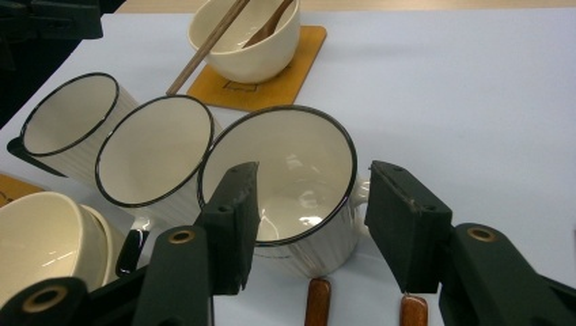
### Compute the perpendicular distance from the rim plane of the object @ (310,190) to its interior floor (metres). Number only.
0.091

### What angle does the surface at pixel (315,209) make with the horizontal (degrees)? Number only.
10

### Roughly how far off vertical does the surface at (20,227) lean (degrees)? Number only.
25

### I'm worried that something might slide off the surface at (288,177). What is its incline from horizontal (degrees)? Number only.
84

